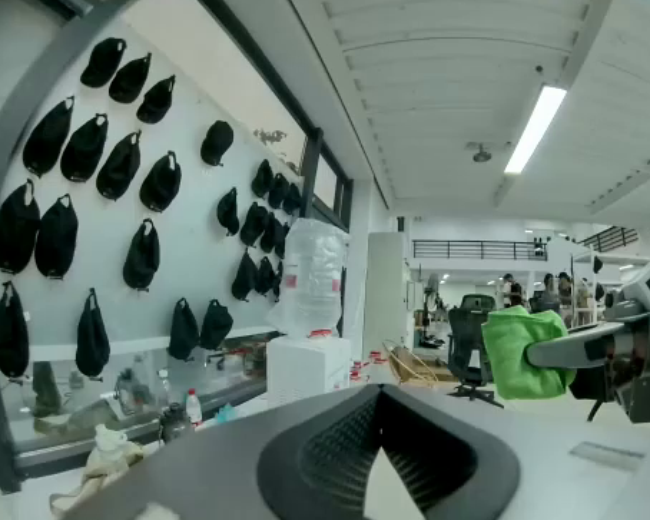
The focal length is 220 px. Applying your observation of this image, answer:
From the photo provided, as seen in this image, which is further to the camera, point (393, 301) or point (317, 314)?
point (393, 301)

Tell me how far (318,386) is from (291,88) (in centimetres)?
202.1

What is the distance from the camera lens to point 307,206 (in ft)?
5.823

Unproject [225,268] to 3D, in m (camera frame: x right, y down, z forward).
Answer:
(-0.559, 0.042, 1.212)

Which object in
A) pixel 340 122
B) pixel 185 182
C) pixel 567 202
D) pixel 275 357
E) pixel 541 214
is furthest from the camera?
pixel 541 214

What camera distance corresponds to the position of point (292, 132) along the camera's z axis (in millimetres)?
1772

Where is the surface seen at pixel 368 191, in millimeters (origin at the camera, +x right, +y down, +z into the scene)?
(532, -887, 2681)

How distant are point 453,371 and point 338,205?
2249 mm

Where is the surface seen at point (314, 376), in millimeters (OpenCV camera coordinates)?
(-55, 437, 764)

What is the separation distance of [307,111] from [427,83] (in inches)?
41.71

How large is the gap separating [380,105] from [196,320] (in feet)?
7.399

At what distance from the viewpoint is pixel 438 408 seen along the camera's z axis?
0.068 metres

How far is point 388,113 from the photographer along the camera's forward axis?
1.910 meters

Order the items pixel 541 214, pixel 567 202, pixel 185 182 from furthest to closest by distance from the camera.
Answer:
pixel 541 214 > pixel 567 202 > pixel 185 182

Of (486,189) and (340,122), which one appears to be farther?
(486,189)

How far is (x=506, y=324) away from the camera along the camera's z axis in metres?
0.166

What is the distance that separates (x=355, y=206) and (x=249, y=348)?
6.573ft

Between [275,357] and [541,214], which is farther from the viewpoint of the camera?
[541,214]

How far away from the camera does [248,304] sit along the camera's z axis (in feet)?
4.444

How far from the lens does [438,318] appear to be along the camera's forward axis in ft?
11.688

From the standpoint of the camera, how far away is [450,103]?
1.568 metres

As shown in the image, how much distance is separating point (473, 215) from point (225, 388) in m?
4.098

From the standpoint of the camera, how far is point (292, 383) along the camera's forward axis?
0.797 m
